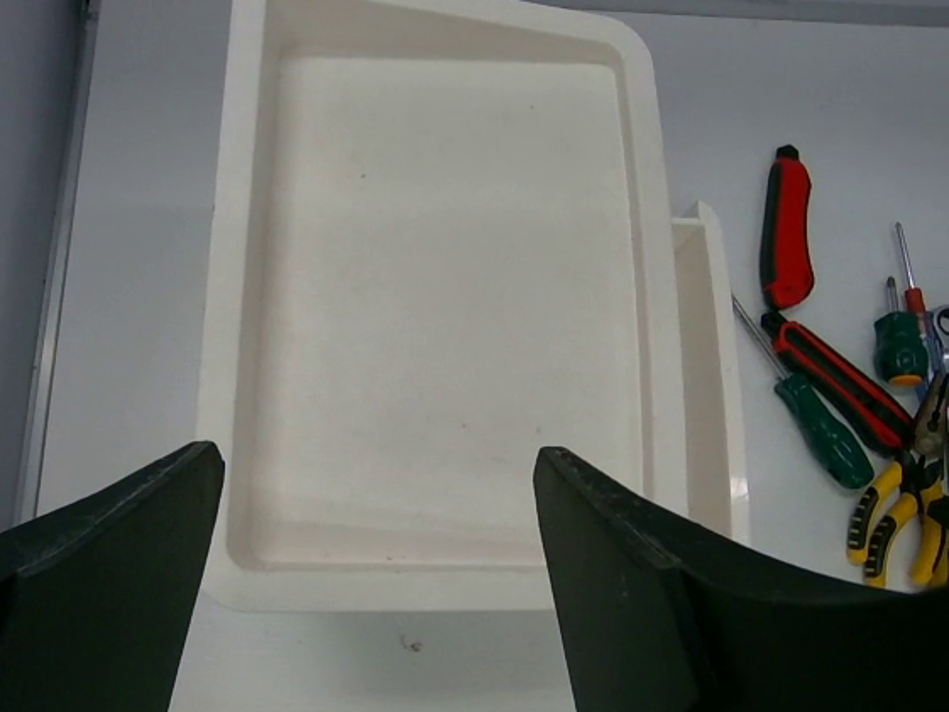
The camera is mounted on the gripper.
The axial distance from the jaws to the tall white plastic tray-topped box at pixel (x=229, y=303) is 10.0 cm.
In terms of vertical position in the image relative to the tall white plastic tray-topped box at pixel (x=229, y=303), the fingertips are further down.
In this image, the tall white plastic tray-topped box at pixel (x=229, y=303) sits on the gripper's left.
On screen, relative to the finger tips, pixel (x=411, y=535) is lower.
